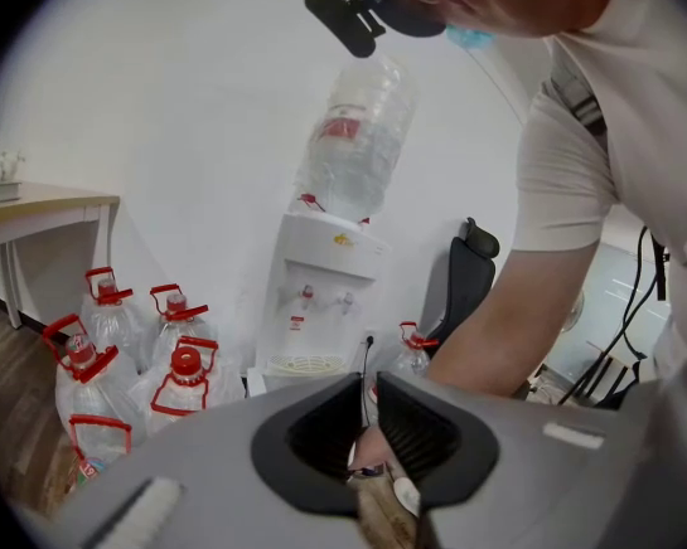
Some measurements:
What's the distance from my viewpoint to the spot at pixel (375, 249), in millimeters?

Maybe 480 millimetres.

Estimate how far from the lens the chair at (455, 282) is. Use millimeters.

835 millimetres, roughly.

Range to the spot at pixel (406, 208), in millimeters?

Close to 794 millimetres.

In this picture, how far from the camera is the spot at pixel (480, 185), in millimeters?

Roughly 894 millimetres.

Camera-to-spot at pixel (398, 316) range, in millimeters?

Maybe 969 millimetres.

Hey, which is nearer the camera, the spot at pixel (380, 276) or the spot at pixel (218, 331)?

The nearer one is the spot at pixel (380, 276).

